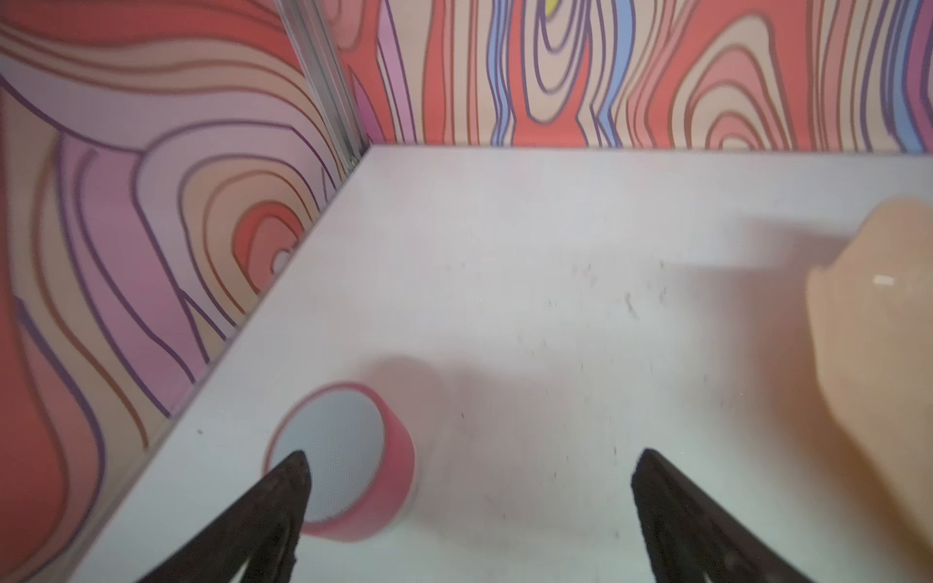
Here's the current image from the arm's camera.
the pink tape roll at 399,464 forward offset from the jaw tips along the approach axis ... 4.6 centimetres
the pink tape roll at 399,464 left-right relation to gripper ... left
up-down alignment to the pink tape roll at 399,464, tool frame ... down by 5.7 centimetres
